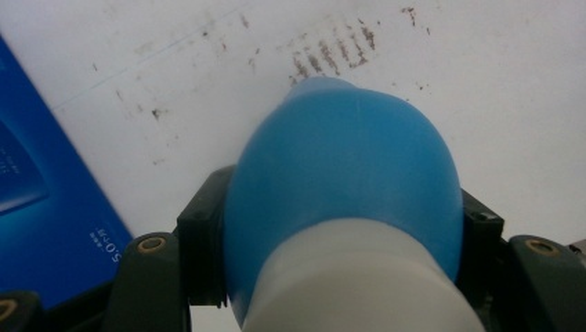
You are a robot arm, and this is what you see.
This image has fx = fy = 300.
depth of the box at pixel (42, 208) 8.2 in.
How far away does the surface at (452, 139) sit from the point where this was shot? 9.7 in.
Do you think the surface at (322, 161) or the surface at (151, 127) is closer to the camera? The surface at (322, 161).
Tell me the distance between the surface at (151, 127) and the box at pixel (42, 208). 3.7 in.
